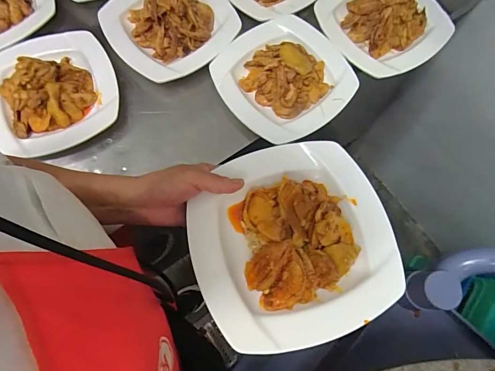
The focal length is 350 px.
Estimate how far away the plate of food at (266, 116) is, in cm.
55.9
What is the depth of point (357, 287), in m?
0.33
